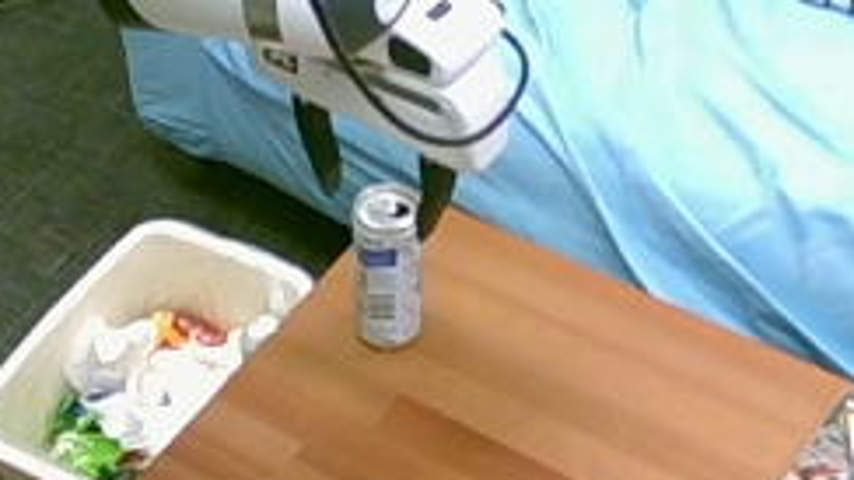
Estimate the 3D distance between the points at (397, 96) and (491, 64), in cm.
6.8
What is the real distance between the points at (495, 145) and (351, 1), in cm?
19.7
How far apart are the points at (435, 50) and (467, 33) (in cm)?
2.5
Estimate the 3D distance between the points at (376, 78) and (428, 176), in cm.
8.0
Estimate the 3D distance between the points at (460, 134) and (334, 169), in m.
0.170
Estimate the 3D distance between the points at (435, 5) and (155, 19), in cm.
17.9
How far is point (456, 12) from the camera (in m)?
0.855
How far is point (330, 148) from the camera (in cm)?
100.9
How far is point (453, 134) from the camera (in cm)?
88.7
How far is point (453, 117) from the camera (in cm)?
87.1
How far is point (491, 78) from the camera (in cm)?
86.9
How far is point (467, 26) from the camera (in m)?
0.850
